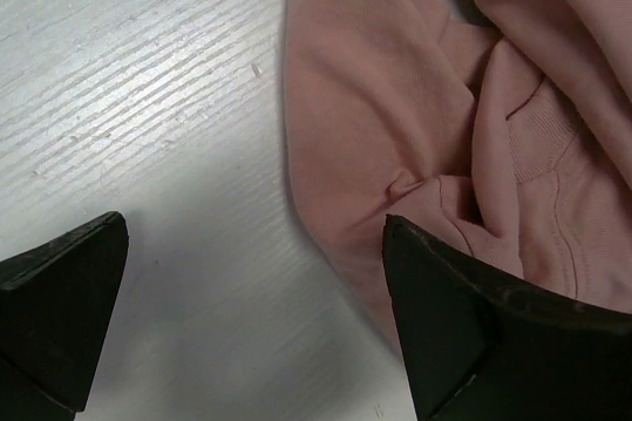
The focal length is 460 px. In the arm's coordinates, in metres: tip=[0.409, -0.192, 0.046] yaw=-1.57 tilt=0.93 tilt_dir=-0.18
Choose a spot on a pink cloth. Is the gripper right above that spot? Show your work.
Pink cloth: pixel (503, 136)
Spot straight below the gripper: (237, 217)
Error right in the image ≈ 0.092 m
Error up in the image ≈ 0.030 m
Image right, in the arm's axes = (cos(yaw), sin(yaw)) = (cos(-1.57), sin(-1.57)) = (0.001, -1.000)
Image up, in the arm's axes = (-sin(yaw), cos(yaw)) = (1.000, 0.001)
Move = error right × image right + error up × image up = 0.092 × (0.001, -1.000) + 0.030 × (1.000, 0.001) = (0.030, -0.092) m
Target = tip + move = (0.409, -0.192) + (0.030, -0.092) = (0.439, -0.284) m
Length of the move = √(0.030² + (-0.092)²) = 0.097 m
Lined up (within 0.02 m)? 0.097 ≥ 0.02, so no
